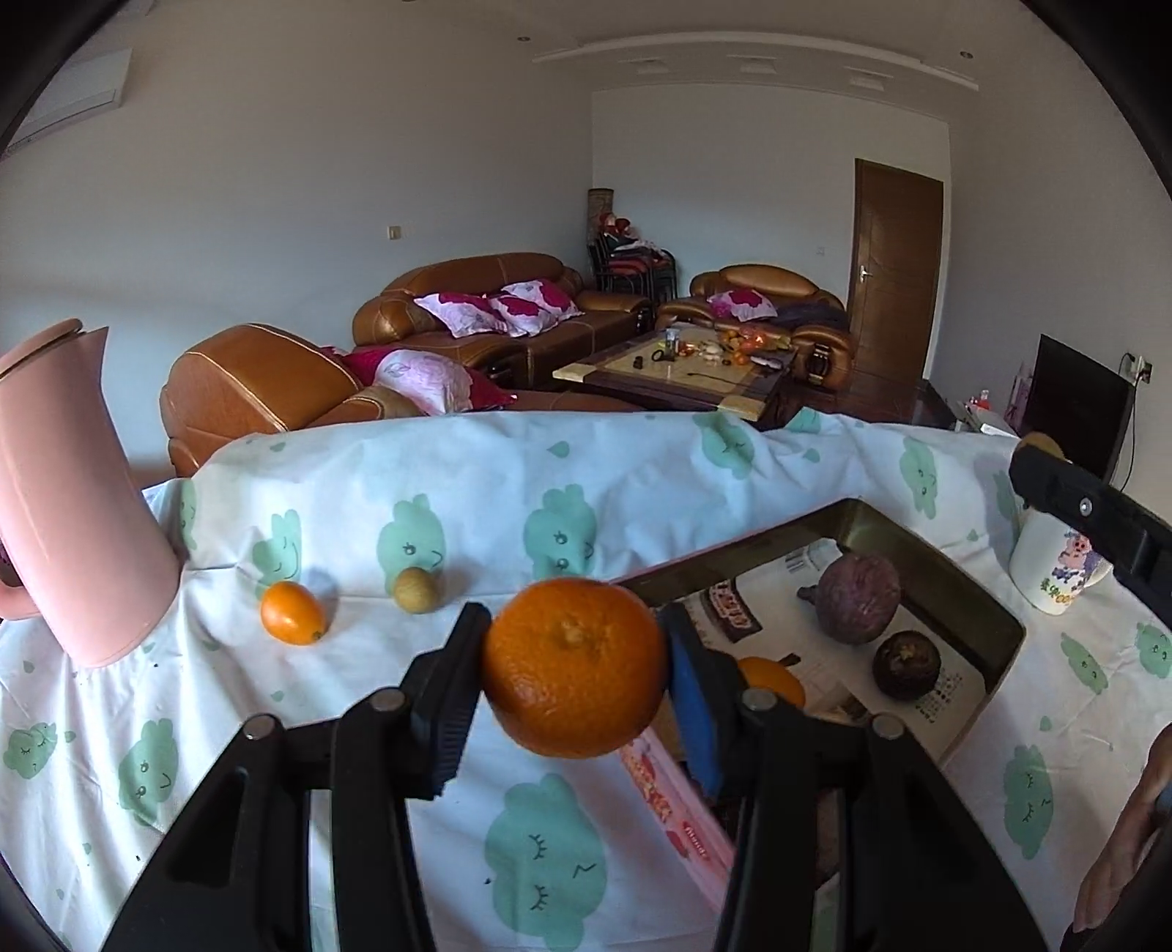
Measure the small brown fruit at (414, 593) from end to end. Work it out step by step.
Physical size: about 2.5 cm
Edge pixels: (405, 569), (423, 613)
Apparent size = sqrt((423 - 405)^2 + (613 - 569)^2) = 48 px
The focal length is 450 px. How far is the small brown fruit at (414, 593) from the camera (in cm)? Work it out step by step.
Depth = focal length * physical size / apparent size = 450 * 2.5 / 48 = 23.4 cm
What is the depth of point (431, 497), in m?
0.268
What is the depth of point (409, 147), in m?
2.046
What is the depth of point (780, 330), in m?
2.851
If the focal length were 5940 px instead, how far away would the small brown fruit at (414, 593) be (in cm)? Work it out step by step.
Depth = focal length * physical size / apparent size = 5940 * 2.5 / 48 = 309.4 cm
